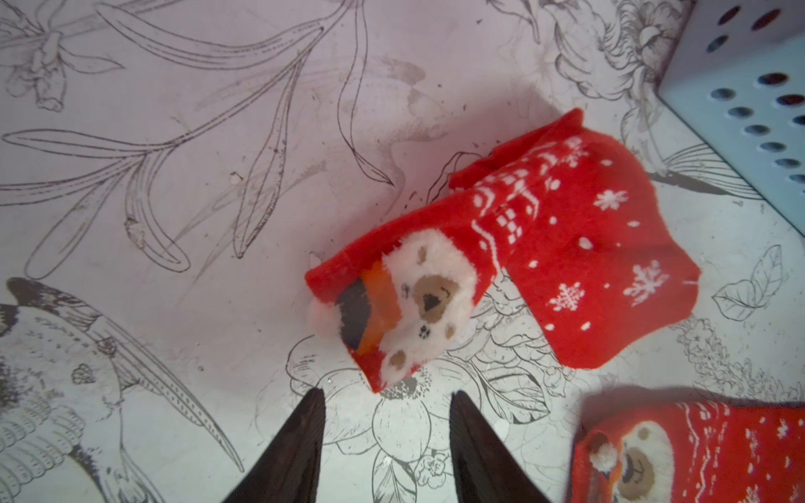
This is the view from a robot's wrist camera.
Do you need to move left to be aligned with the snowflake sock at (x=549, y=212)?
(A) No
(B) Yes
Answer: A
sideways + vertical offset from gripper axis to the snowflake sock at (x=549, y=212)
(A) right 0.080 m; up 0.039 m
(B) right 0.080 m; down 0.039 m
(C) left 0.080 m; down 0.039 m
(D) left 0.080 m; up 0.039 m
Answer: A
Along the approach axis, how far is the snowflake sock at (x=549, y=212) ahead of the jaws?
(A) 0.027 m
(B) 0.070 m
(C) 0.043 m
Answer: B
